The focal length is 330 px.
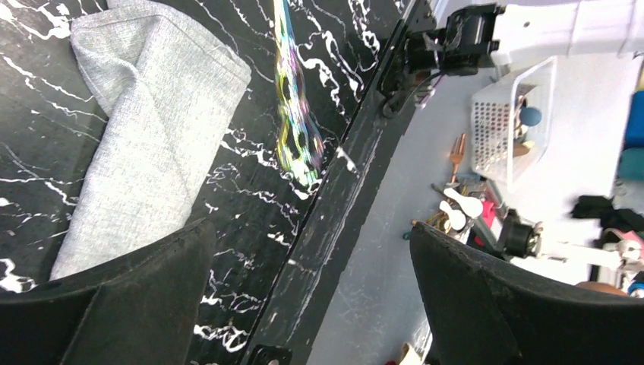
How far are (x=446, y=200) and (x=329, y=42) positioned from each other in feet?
1.554

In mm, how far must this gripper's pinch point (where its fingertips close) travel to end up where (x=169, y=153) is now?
184

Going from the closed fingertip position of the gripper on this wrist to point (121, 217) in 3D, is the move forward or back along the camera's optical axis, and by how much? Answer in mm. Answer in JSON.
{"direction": "forward", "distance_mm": 120}

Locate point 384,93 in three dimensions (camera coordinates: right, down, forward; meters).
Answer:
(0.109, -0.147, 0.523)

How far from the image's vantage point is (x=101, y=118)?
0.883 ft

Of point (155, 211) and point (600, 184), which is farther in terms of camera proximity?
point (600, 184)

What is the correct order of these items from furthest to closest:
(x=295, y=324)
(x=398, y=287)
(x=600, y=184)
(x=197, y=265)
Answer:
(x=600, y=184) → (x=398, y=287) → (x=295, y=324) → (x=197, y=265)

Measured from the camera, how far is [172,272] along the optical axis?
0.105 meters

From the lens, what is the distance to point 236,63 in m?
0.319

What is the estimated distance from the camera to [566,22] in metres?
0.386

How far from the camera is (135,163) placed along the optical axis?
264mm

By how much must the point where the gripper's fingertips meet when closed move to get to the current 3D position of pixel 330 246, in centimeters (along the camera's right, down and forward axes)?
(2.5, 7.4, 34.6)

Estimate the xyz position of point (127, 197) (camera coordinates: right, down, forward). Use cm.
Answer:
(-15.5, 0.9, 26.9)

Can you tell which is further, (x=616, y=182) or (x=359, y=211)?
(x=616, y=182)

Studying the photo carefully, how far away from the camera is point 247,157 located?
37.3cm

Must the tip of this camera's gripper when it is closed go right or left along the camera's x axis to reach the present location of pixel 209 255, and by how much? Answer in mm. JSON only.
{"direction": "left", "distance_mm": 44}

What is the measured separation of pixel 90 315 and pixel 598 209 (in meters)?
2.508

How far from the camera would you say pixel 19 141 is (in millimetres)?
236

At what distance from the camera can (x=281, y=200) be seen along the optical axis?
16.35 inches

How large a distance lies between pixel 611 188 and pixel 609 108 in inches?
20.14

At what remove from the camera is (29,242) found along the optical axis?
249 mm

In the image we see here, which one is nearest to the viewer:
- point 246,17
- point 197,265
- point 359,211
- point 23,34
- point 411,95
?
point 197,265

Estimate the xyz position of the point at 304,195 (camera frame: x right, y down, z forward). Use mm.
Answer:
(-15, 13, 442)

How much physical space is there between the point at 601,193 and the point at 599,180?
83mm

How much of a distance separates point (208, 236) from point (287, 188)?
281 mm

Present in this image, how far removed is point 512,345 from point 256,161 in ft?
1.101

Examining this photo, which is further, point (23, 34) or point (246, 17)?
point (246, 17)
